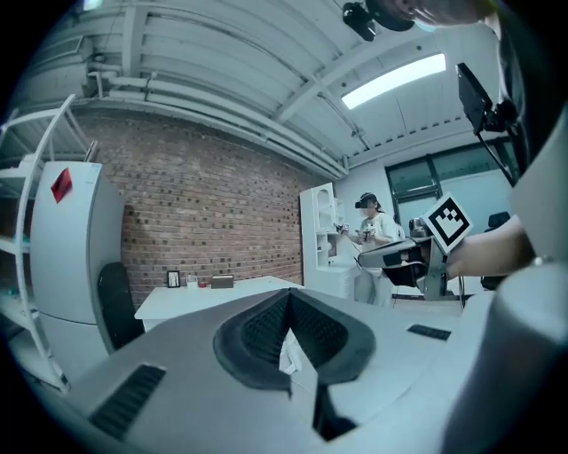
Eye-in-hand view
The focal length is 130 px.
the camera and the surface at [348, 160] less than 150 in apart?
yep
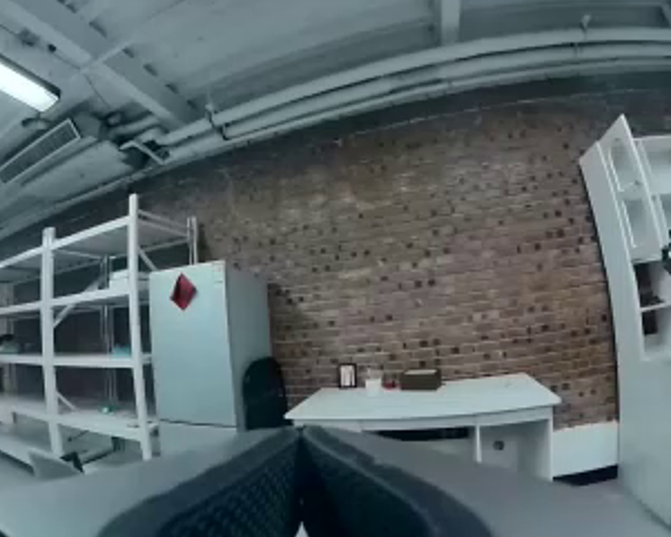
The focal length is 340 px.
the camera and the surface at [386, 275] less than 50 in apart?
nope
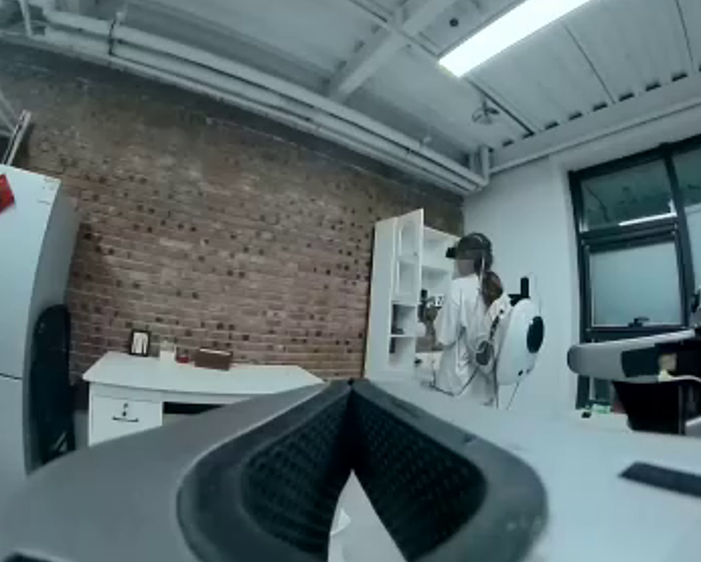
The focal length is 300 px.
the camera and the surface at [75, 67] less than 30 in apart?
nope
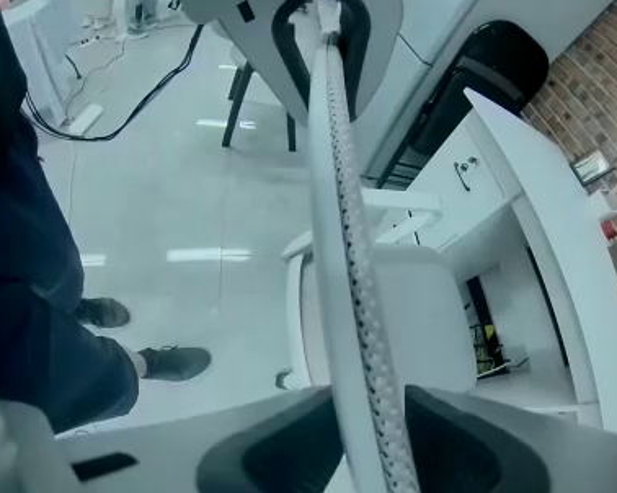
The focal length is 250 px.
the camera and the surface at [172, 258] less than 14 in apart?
nope
